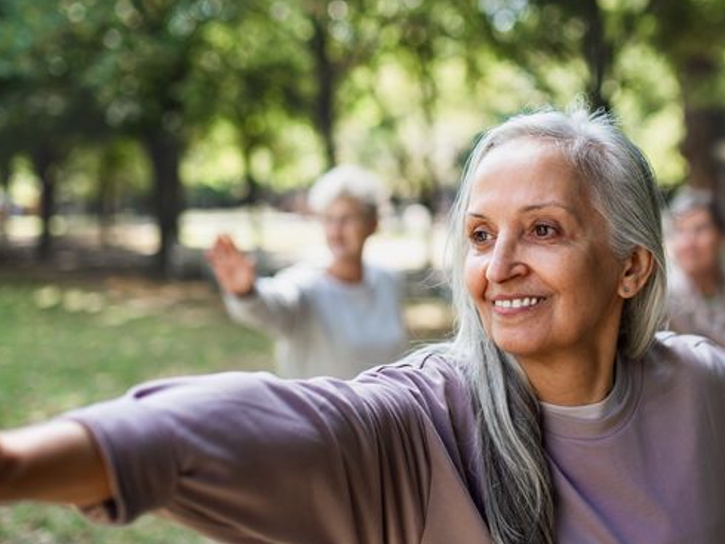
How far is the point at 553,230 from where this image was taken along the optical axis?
1781 mm

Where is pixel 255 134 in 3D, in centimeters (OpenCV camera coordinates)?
(-296, -384, 2603)

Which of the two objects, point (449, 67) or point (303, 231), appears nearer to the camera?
point (449, 67)

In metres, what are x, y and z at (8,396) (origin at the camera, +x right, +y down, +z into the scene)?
(-3.97, 1.39, 10.63)

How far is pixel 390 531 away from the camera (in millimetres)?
1609

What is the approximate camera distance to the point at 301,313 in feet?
14.4

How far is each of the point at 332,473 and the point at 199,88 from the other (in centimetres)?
1897

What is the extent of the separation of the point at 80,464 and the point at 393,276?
11.8 ft

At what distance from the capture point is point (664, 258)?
1.99 m

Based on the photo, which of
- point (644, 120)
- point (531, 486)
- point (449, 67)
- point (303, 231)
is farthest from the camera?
point (303, 231)

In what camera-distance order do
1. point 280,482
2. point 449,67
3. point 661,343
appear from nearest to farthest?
point 280,482
point 661,343
point 449,67

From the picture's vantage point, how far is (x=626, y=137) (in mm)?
1960

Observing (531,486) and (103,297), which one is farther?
(103,297)

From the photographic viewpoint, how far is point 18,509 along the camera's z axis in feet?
22.4

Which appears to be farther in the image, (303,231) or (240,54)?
(303,231)

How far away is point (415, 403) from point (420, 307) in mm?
16604

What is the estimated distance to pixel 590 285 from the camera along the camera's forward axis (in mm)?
1807

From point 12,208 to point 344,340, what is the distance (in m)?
36.1

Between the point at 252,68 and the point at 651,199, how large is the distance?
63.6 ft

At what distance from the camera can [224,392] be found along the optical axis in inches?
53.3

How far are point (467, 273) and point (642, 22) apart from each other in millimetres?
12092

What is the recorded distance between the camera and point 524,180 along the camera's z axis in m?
1.79

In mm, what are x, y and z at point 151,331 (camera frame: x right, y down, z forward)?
(-3553, 999, 15939)
